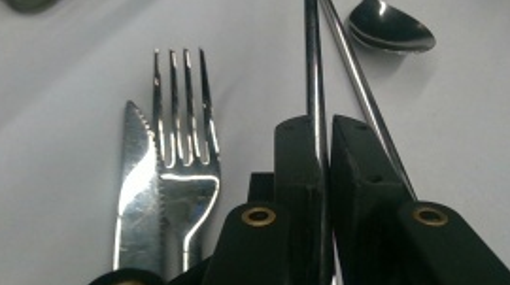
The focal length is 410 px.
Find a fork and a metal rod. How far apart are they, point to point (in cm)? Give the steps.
Fork: pixel (187, 159), depth ≈ 15.2 cm
Metal rod: pixel (365, 97), depth ≈ 18.0 cm
Offset in the image plane ≈ 7.5 cm
Depth offset = 18.0 − 15.2 = 2.8 cm
Distance = √(offset in the image plane² + depth offset²) = √(7.5² + 2.8²) = 8.0 cm
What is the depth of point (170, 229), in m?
0.137
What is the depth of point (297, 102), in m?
0.174
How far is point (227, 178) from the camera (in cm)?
15.4
